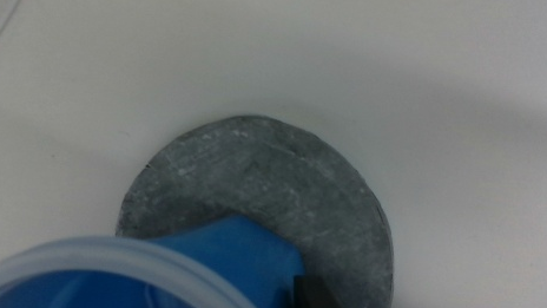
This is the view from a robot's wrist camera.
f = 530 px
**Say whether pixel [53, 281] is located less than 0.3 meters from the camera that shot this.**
Yes.

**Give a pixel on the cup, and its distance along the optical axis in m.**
[114, 303], 0.155 meters

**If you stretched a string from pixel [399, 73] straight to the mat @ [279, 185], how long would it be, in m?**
0.046 meters.

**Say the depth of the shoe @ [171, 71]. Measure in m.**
No shoe visible.

